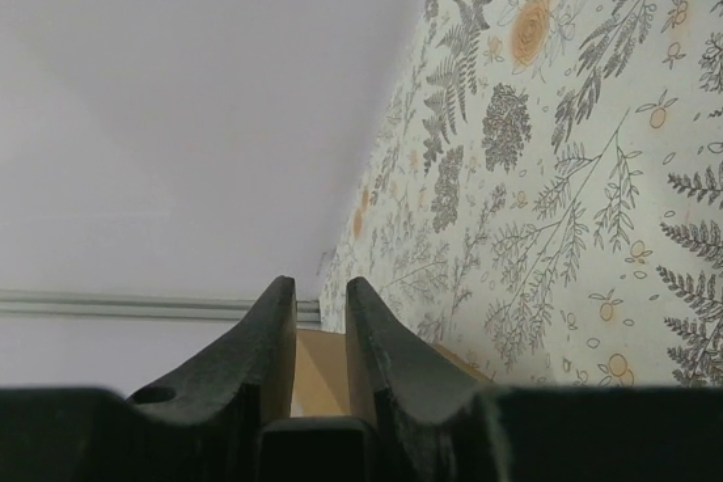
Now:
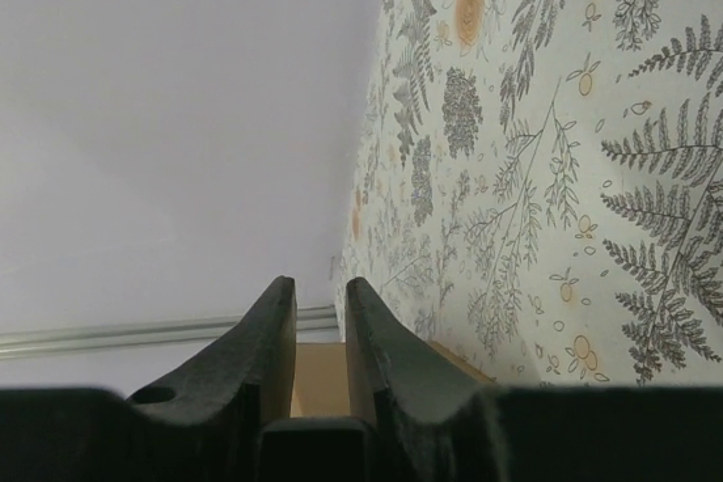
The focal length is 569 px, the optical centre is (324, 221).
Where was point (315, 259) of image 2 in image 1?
[305, 253]
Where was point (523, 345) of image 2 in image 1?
[547, 358]
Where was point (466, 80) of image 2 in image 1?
[516, 97]
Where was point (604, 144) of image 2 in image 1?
[671, 176]
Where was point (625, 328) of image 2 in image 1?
[671, 351]
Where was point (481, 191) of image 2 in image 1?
[518, 206]
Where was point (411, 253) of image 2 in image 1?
[424, 258]
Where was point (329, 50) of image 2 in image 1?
[360, 49]
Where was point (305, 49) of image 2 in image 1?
[337, 44]
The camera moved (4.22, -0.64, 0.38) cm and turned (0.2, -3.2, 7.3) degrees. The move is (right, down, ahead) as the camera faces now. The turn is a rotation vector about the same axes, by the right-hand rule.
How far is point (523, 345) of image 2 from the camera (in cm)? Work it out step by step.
Match in image 1: (547, 358)
Lens distortion: small
With the camera's turn undone = (547, 358) rotated by (-0.2, 3.2, -7.3) degrees = (601, 331)
Disparity in x = 601 - 523 = 78 px
Pixels from centre = 601 - 324 = 277 px
Depth = (focal length · move right - pixels from centre · move ahead) / disparity = (569 · 4.22 - 277 · 0.38) / 78 = (2401.18 - 105.26) / 78 = 2295.92 / 78 = 29.4 cm
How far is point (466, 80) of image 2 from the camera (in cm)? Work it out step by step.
Match in image 1: (516, 97)
Lens distortion: small
With the camera's turn undone = (516, 97) rotated by (-0.2, 3.2, -7.3) degrees = (534, 71)
Disparity in x = 534 - 466 = 68 px
Pixels from centre = 534 - 324 = 210 px
Depth = (focal length · move right - pixels from centre · move ahead) / disparity = (569 · 4.22 - 210 · 0.38) / 68 = (2401.18 - 79.8) / 68 = 2321.38 / 68 = 34.1 cm
